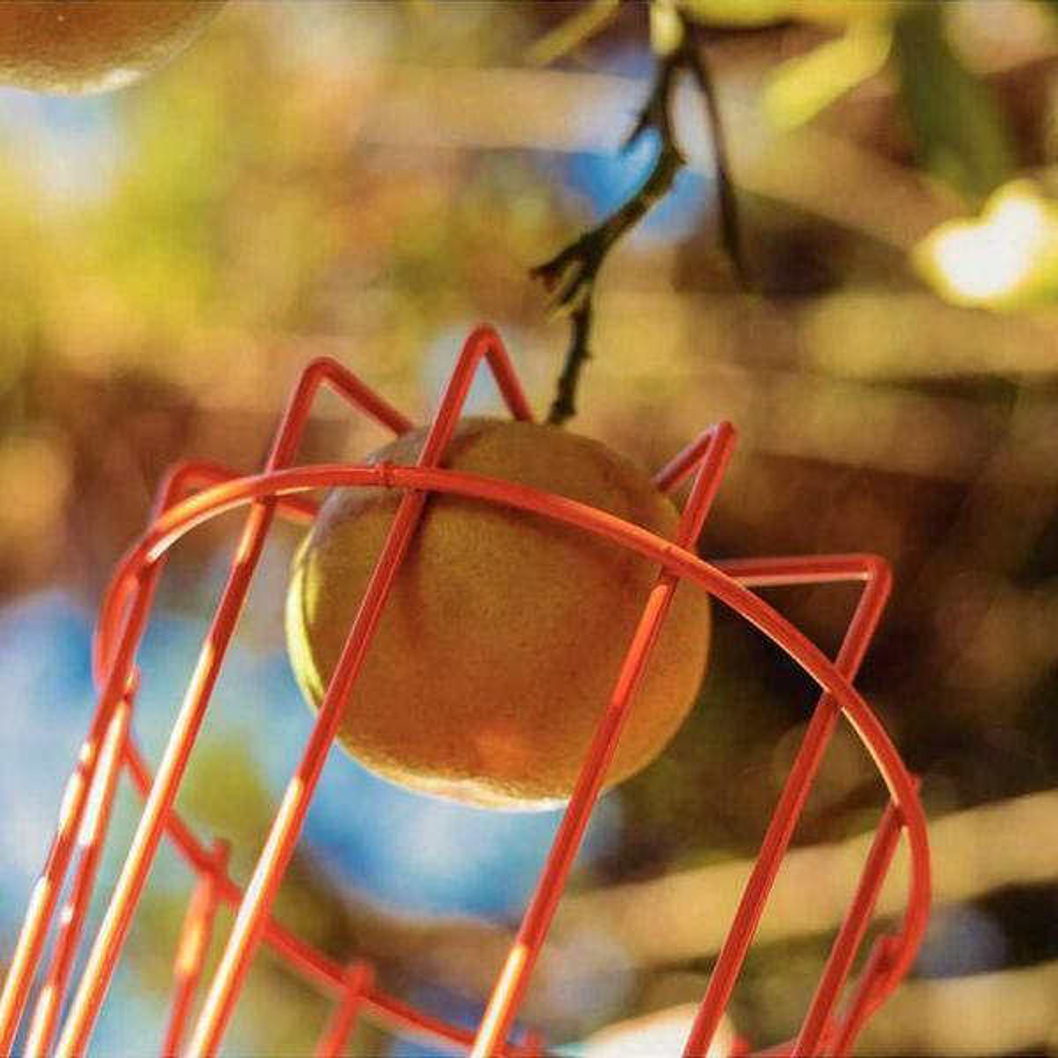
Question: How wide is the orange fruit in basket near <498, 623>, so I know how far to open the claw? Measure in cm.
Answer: Roughly 7.3 cm.

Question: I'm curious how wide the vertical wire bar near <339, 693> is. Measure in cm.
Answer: Roughly 0.4 cm.

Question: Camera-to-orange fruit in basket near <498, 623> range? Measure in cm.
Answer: Roughly 54.0 cm.

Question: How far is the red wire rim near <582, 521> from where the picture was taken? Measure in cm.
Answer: Roughly 50.7 cm.

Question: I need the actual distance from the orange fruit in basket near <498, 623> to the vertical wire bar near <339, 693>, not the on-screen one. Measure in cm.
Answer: Roughly 4.4 cm.

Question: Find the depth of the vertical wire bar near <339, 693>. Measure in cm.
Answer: Roughly 50.5 cm.

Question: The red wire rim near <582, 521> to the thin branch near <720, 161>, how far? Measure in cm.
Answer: Roughly 11.4 cm.

